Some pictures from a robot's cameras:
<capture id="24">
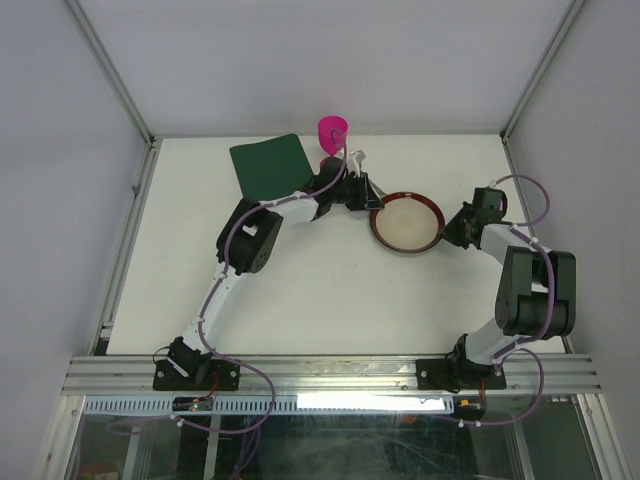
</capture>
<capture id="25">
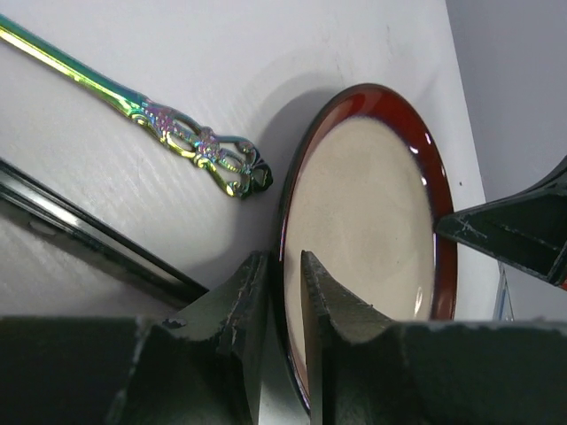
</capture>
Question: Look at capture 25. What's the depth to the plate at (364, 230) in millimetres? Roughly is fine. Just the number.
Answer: 204

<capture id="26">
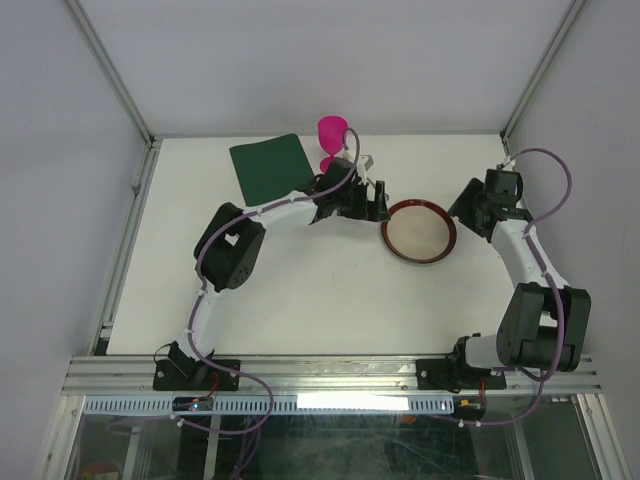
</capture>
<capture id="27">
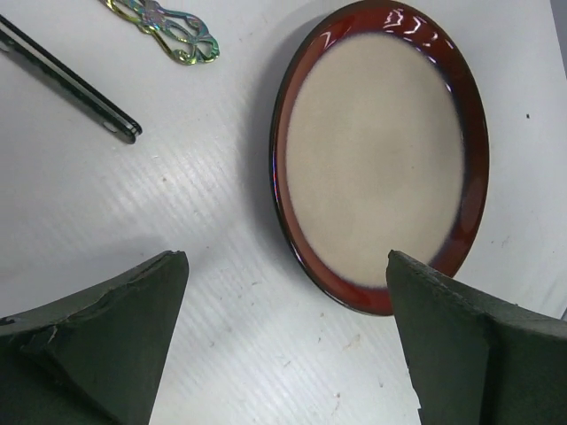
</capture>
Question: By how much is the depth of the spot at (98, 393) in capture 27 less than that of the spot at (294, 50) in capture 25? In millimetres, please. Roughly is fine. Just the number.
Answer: 93

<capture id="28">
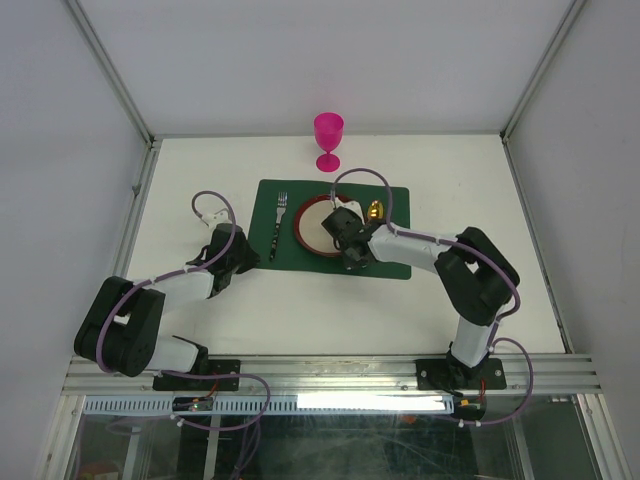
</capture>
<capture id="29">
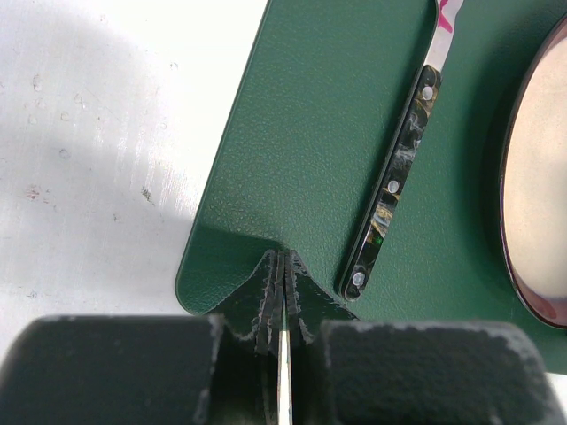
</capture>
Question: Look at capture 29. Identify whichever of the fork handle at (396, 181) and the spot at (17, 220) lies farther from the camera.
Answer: fork handle at (396, 181)

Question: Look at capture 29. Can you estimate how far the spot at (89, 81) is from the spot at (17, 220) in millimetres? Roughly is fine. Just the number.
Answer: 51

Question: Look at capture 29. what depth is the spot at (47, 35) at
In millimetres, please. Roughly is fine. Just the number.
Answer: 108

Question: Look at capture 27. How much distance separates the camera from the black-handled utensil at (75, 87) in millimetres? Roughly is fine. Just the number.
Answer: 142

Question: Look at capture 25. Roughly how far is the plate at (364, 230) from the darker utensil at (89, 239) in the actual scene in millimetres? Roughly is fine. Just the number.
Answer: 150

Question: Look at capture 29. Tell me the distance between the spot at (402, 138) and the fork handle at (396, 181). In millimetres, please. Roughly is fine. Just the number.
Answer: 19

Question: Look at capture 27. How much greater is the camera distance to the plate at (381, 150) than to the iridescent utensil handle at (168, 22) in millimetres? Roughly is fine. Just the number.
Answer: 81

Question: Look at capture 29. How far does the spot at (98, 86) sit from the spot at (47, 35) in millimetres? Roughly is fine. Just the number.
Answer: 19

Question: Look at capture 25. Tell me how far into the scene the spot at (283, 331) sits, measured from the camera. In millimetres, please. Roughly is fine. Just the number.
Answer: 129

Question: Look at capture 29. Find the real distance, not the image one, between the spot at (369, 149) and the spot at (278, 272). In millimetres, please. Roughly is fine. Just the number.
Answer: 82

